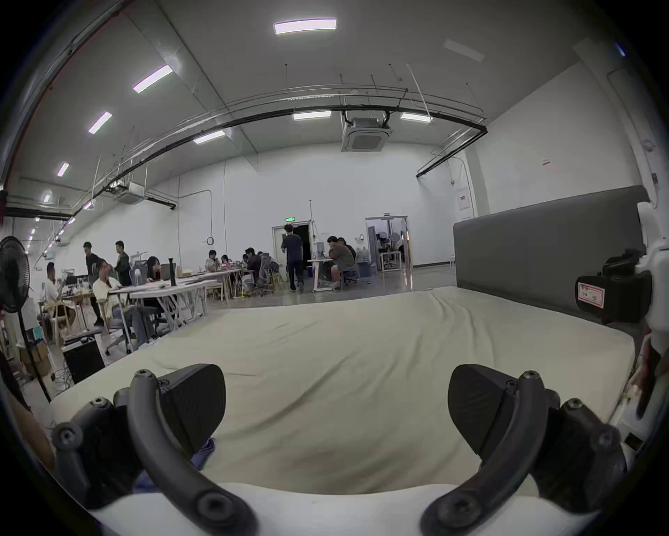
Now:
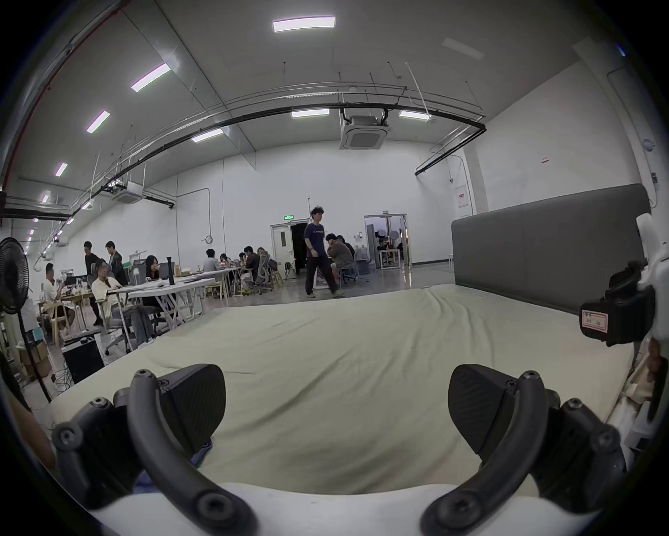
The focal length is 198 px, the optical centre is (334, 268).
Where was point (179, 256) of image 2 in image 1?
[180, 257]
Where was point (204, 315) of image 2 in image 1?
[205, 317]
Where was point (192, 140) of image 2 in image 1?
[194, 142]
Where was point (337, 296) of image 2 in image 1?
[338, 298]
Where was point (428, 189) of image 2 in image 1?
[429, 191]
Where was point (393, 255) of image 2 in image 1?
[394, 257]
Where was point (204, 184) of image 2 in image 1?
[206, 185]
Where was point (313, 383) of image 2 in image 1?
[316, 385]
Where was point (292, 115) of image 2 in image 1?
[293, 117]
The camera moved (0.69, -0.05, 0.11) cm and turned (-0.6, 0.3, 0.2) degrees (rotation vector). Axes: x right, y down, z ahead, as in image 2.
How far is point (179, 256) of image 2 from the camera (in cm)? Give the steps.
Same point in image 1: (180, 257)
Lens distortion: too large to triangulate
Estimated depth ~ 680.7 cm
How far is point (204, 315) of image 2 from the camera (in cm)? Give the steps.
Same point in image 1: (205, 317)
Lens distortion: too large to triangulate
Estimated depth ~ 119.3 cm
